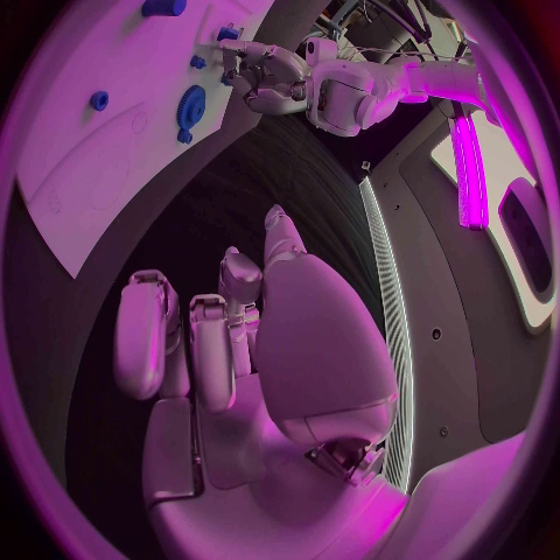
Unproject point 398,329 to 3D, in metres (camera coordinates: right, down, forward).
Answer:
(1.132, 0.365, 1.158)

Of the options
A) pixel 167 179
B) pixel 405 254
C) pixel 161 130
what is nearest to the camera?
pixel 161 130

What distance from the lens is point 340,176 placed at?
76.41 inches

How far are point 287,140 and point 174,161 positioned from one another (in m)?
1.611

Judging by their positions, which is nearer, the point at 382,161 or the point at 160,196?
the point at 160,196

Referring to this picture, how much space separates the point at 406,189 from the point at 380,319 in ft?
4.896

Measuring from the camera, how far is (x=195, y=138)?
24.7 cm

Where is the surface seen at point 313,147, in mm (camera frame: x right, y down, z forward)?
(509, -1423, 1794)

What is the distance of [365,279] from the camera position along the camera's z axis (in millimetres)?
1352

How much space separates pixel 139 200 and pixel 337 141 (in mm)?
2843

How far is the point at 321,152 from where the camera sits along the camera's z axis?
189.8 cm

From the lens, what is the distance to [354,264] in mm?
1316

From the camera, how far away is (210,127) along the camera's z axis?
277 mm

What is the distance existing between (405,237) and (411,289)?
547mm

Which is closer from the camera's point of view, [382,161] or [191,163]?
[191,163]

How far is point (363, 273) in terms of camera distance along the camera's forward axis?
1.359 m

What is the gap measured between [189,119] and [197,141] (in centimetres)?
10.2

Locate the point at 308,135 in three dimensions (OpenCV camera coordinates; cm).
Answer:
(48.3, -167.4, 189.2)

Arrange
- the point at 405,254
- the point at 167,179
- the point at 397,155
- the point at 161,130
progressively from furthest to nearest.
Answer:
the point at 397,155 > the point at 405,254 > the point at 167,179 > the point at 161,130

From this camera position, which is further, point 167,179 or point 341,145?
point 341,145

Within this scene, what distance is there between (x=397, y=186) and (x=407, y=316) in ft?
5.113

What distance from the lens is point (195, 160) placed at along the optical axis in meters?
0.321

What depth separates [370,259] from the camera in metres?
1.562
